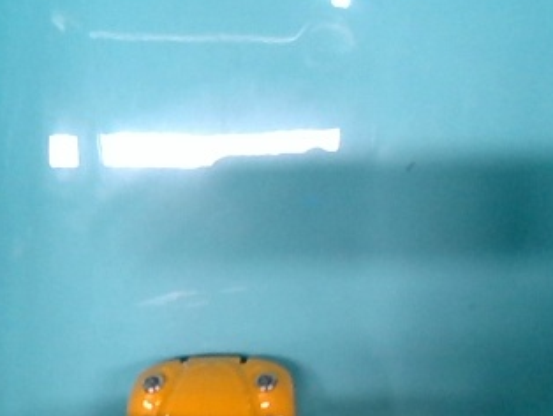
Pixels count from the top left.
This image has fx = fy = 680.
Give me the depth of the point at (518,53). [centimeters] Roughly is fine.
20 cm.
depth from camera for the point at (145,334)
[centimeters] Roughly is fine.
21 cm.
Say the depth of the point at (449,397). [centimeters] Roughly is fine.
20 cm.
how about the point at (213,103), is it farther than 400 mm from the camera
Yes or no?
No.
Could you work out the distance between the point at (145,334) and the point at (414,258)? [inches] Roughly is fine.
3 in.
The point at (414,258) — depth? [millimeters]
202 mm.
